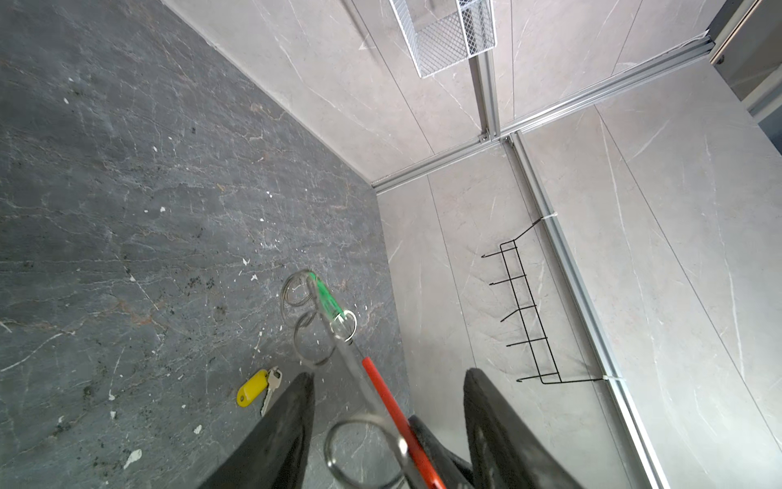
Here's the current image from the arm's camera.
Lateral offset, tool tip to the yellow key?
16.6 centimetres to the left.
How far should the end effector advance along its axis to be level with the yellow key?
Approx. 16.7 centimetres.
